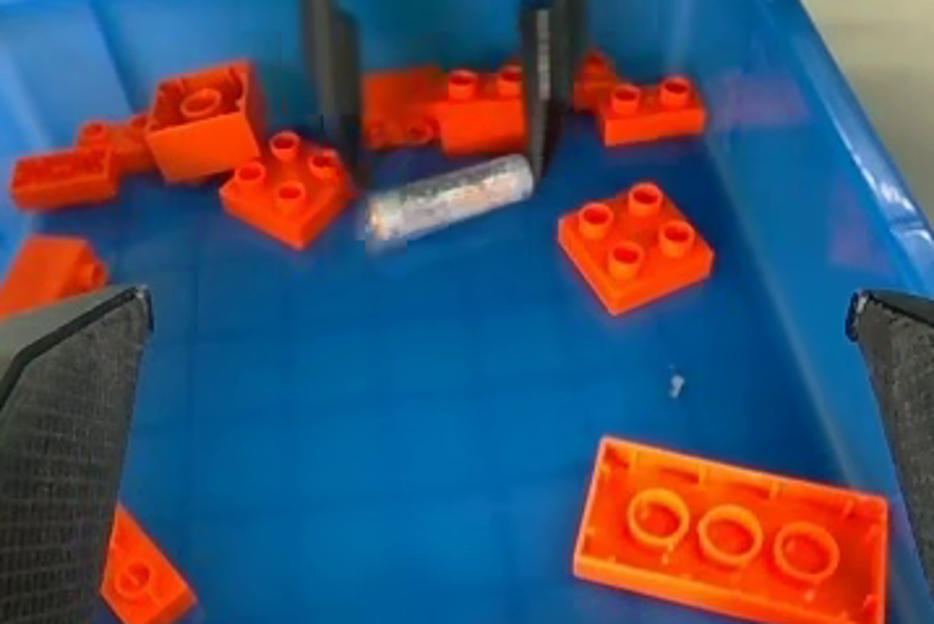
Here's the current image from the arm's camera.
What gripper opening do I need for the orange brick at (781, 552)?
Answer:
3.0cm
